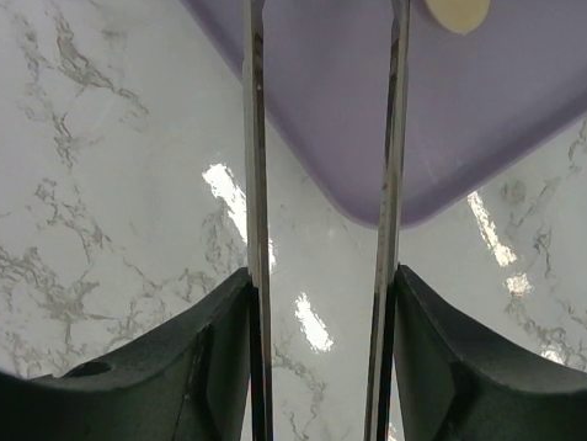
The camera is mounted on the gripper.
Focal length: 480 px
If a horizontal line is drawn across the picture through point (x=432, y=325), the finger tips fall above it.
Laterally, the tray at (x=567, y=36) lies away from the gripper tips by 4.3 inches right.
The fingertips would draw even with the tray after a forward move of 4.6 inches.
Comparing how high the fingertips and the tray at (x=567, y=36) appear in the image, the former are lower.
